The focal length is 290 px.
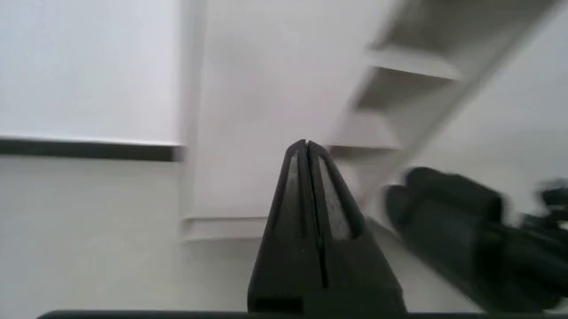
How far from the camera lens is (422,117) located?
1.998 ft

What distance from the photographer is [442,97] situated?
0.576 metres
